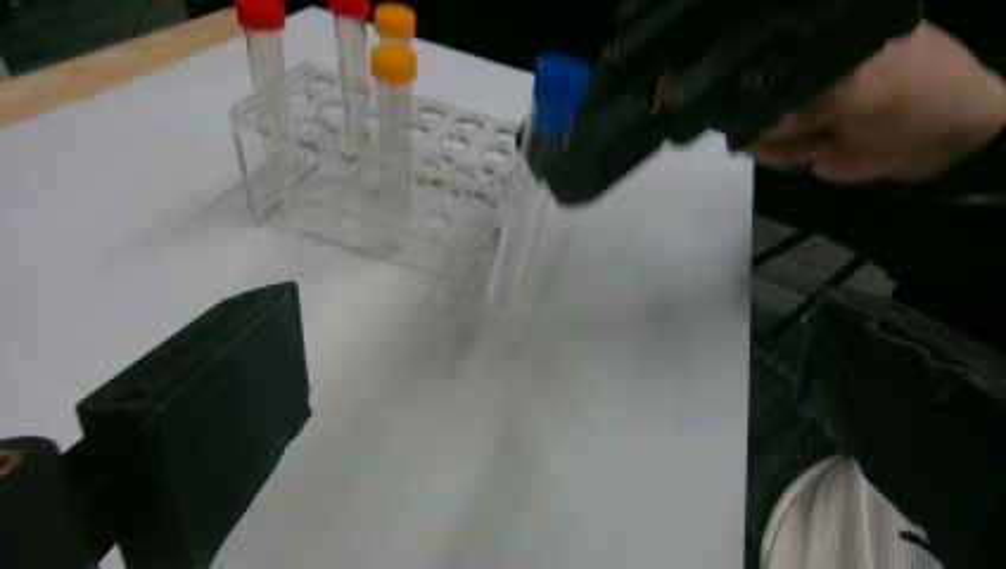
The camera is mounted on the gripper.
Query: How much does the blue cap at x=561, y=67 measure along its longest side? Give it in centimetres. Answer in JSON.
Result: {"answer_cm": 2.3}
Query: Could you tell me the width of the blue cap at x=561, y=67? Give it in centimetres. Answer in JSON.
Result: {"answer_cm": 1.5}
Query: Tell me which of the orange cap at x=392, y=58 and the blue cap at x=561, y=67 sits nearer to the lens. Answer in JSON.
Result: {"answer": "blue cap"}
